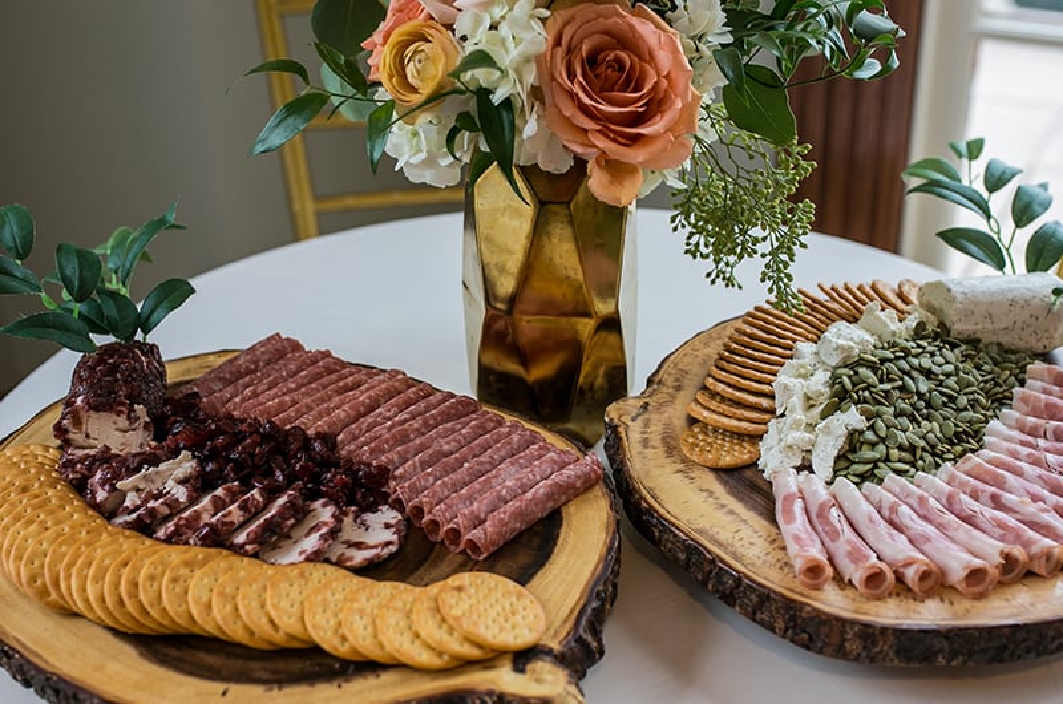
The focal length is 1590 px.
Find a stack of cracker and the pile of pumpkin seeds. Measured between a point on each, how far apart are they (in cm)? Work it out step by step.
Stack of cracker: pixel (760, 363), depth ≈ 97.1 cm
Pile of pumpkin seeds: pixel (920, 403), depth ≈ 89.5 cm
Difference in the image plane ≈ 8.2 cm
Depth difference = 97.1 - 89.5 = 7.6 cm
Straight-line distance = sqrt(difference in the image plane^2 + depth difference^2) = sqrt(8.2^2 + 7.6^2) = 11.2 cm
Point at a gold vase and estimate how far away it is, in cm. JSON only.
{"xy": [548, 298], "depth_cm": 92.8}
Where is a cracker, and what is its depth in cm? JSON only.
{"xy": [492, 610], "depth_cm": 77.4}
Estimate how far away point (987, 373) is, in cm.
94.4
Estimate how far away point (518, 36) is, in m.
0.782
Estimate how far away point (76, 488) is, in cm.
88.0
